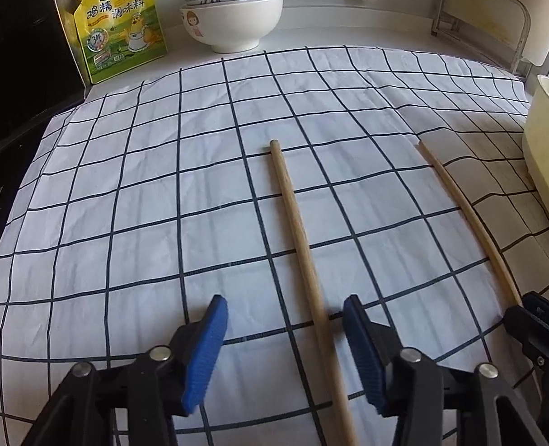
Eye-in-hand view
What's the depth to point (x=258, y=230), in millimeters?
Close to 153 mm.
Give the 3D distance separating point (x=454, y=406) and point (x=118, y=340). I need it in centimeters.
The distance is about 14.8 cm.
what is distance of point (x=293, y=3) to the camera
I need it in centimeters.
Maybe 36.1 cm.
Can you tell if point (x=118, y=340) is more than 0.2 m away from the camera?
nope
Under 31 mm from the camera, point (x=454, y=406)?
nope
